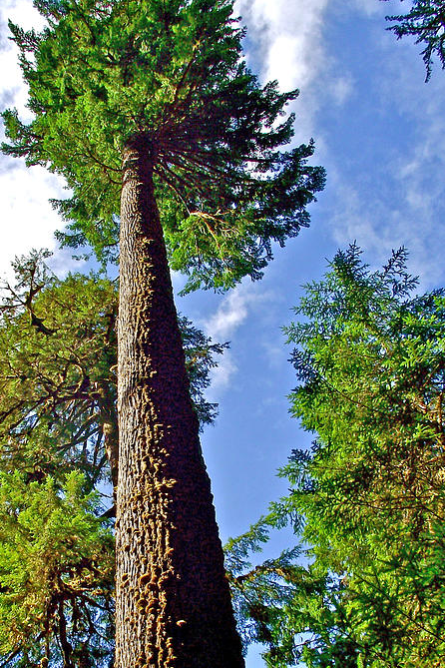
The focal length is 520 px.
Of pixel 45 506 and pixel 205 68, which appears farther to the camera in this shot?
pixel 205 68

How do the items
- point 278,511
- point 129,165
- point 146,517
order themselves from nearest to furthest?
point 146,517 < point 278,511 < point 129,165

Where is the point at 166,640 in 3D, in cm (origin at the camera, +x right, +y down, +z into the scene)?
(-34, 183, 298)

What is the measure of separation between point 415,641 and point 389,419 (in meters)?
2.03

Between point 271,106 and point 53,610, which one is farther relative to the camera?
point 271,106

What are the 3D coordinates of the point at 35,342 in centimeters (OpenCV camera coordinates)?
(-305, 16, 854)

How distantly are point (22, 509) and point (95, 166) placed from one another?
17.2ft

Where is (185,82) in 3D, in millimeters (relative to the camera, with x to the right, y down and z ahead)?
(-521, -3534, 7565)

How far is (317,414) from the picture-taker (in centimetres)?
574

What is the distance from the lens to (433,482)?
420cm

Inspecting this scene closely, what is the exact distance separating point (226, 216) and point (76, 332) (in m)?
3.21

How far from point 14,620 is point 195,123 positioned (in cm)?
738

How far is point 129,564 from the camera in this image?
3502 millimetres

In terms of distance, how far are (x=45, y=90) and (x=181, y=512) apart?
27.5 feet

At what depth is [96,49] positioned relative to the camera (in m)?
8.15

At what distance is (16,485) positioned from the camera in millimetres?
5339

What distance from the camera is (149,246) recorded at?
6.36 m

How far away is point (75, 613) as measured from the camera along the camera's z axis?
5.65m

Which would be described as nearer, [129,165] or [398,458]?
[398,458]

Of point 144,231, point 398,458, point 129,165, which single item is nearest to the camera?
point 398,458

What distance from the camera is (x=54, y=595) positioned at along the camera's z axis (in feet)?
16.6

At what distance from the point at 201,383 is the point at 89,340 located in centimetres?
254

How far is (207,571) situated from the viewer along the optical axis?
3.38 metres
